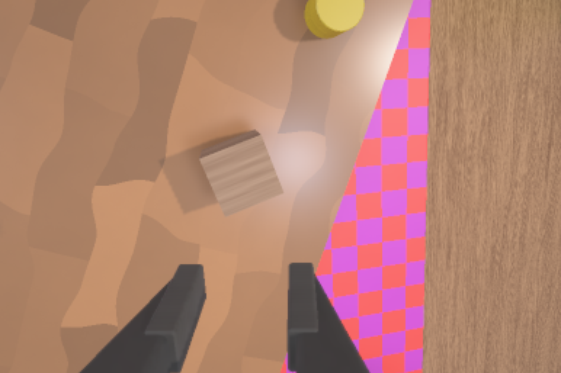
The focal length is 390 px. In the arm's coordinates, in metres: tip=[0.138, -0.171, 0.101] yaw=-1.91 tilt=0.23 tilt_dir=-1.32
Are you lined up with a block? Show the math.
Block: pixel (240, 171)
Going straight down, the gripper lands at: (227, 167)
Offset right in the picture ≈ 0.009 m
Offset up in the picture ≈ -0.004 m
Picture right, in the arm's axes = (cos(yaw), sin(yaw)) = (cos(-1.91), sin(-1.91)) = (-0.333, -0.943)
Picture up, in the arm's axes = (-sin(yaw), cos(yaw)) = (0.943, -0.333)
Move = offset right * picture right + offset up * picture up = 0.009 * (-0.333, -0.943) + (-0.004) * (0.943, -0.333) = (-0.007, -0.007) m
Goal = tip + move = (0.138, -0.171) + (-0.007, -0.007) = (0.131, -0.178) m
Distance to move = sqrt((-0.007)^2 + (-0.007)^2) = 0.010 m
Lined up (within 0.02 m)? 0.010 < 0.02, so yes
